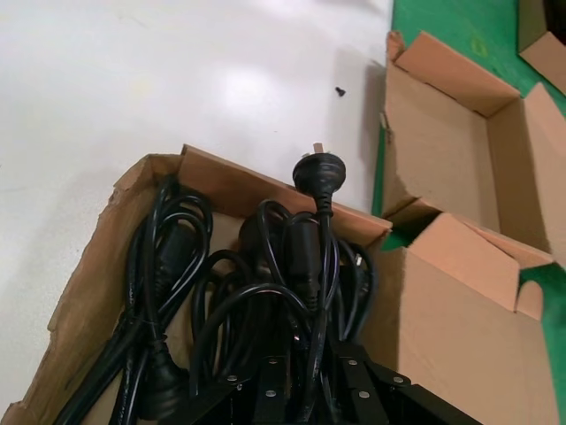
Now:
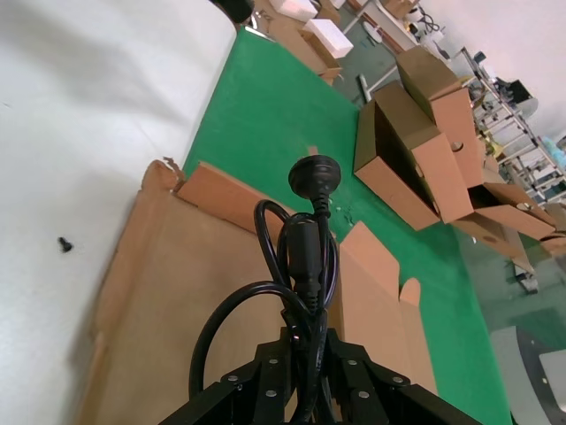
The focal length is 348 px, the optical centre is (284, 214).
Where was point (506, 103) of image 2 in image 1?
out of view
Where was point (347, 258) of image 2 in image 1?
[528, 112]
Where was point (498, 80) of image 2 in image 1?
out of view
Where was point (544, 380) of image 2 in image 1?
out of view
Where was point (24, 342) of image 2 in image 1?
[336, 142]
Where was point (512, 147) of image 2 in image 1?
out of view
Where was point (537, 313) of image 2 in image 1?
out of view
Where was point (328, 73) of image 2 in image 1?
out of view
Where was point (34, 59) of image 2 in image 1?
out of view
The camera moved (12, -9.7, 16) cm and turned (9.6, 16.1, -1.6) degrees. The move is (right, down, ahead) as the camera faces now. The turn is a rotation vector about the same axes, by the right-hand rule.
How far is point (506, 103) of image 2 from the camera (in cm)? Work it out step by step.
Match in image 1: out of view, so can't triangulate
Estimated depth ≈ 377.7 cm
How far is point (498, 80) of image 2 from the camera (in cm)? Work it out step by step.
Match in image 1: out of view, so can't triangulate
Estimated depth ≈ 390.7 cm
